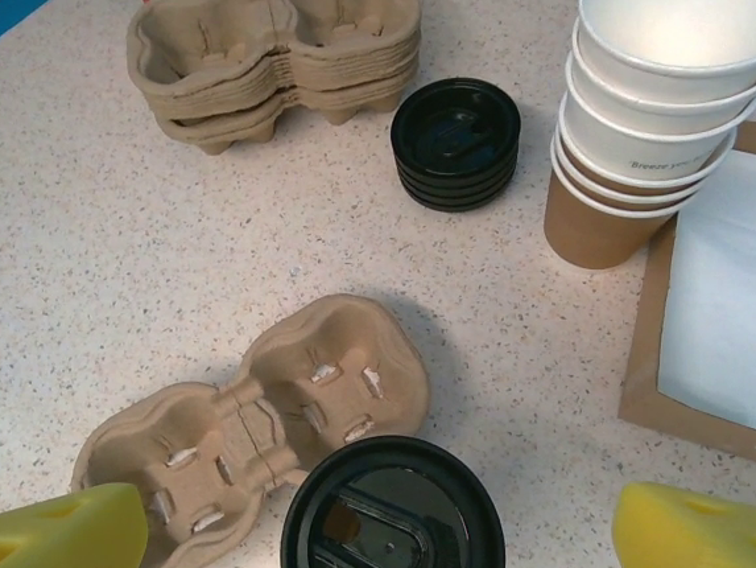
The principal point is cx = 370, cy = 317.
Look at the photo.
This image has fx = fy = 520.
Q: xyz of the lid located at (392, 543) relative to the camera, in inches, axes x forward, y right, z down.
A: (7.7, 0.3, 3.4)
